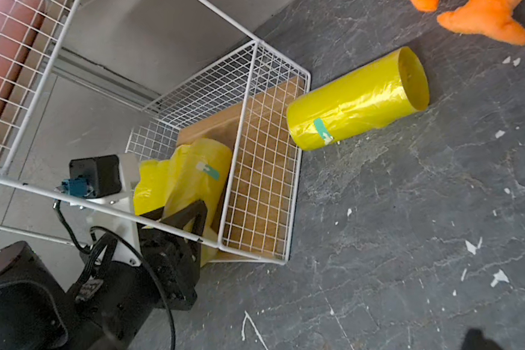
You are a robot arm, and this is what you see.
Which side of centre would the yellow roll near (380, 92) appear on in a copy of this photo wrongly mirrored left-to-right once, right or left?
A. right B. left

B

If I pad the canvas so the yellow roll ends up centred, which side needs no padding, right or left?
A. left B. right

A

